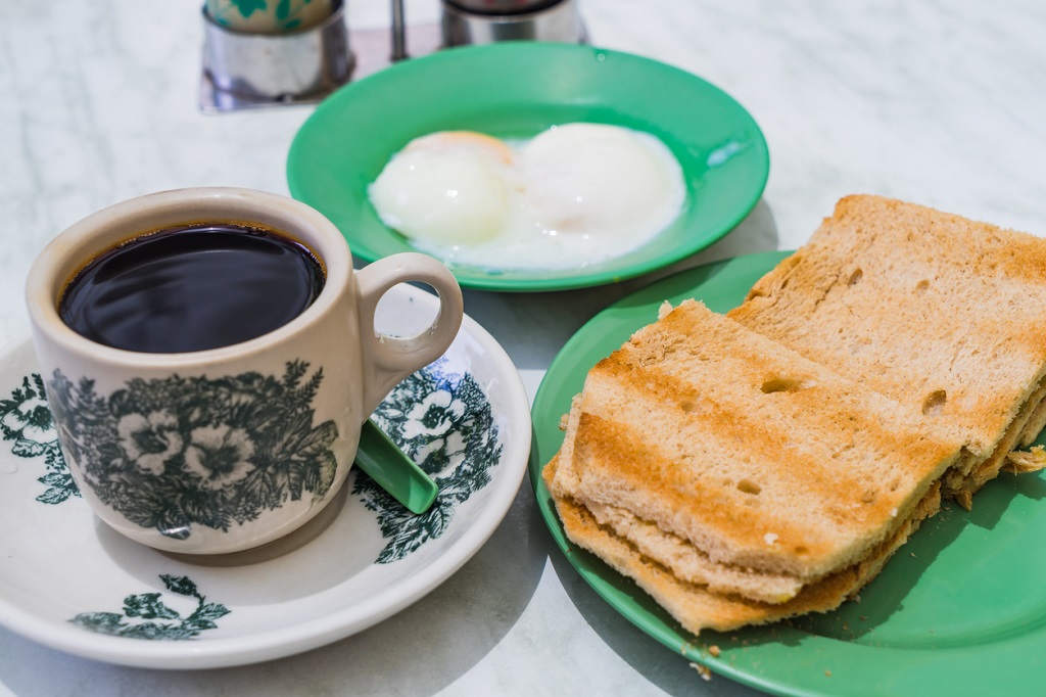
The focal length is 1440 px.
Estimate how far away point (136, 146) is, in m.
0.580
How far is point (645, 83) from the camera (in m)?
0.570
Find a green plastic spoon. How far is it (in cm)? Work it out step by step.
Location: (394, 470)
Endpoints: (360, 431), (429, 507)
Size in the image = √((429 − 360)² + (507 − 431)²) = 103 px
Physical size ≈ 2.8 cm
Distance = focal length × physical size / size in the image = 1440 × 2.8 / 103 = 39.1 cm
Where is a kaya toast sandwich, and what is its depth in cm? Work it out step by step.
Location: (742, 473)
Endpoints: (563, 445), (936, 508)
Size in the image = √((936 − 563)² + (508 − 445)²) = 378 px
Physical size ≈ 9.8 cm
Distance = focal length × physical size / size in the image = 1440 × 9.8 / 378 = 37.3 cm
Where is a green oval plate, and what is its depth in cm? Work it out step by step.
Location: (525, 113)
Endpoints: (295, 138), (764, 146)
Size in the image = √((764 − 295)² + (146 − 138)²) = 469 px
Physical size ≈ 17.9 cm
Distance = focal length × physical size / size in the image = 1440 × 17.9 / 469 = 55.0 cm
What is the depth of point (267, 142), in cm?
58.5
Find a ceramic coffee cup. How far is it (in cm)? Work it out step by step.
Location: (231, 396)
Endpoints: (61, 443), (461, 298)
Size in the image = √((461 − 61)² + (443 − 298)²) = 425 px
Physical size ≈ 10.1 cm
Distance = focal length × physical size / size in the image = 1440 × 10.1 / 425 = 34.2 cm
